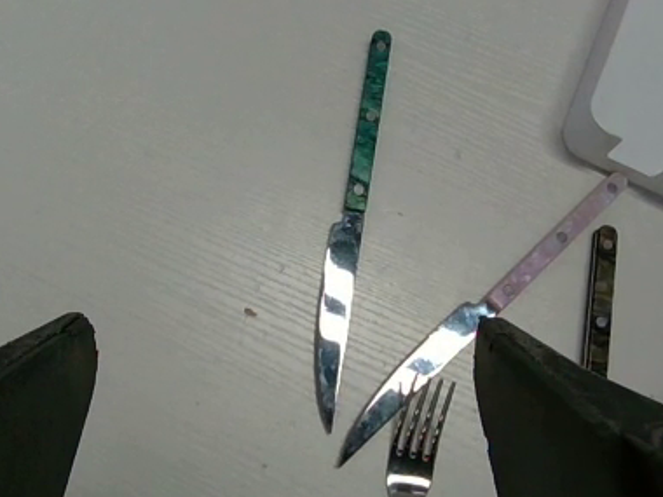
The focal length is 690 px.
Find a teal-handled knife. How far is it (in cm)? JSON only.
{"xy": [344, 243], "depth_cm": 38.0}
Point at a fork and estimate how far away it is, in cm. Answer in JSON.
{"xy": [417, 426], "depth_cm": 35.9}
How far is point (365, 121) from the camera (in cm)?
39.6
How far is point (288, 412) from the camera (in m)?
0.36
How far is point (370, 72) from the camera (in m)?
0.41
